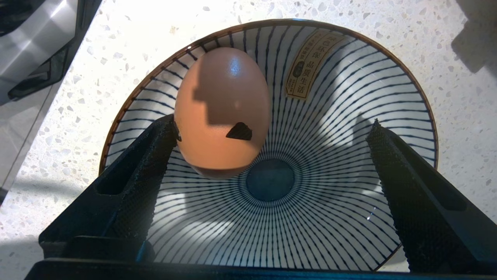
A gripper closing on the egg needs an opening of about 1.6 inches.
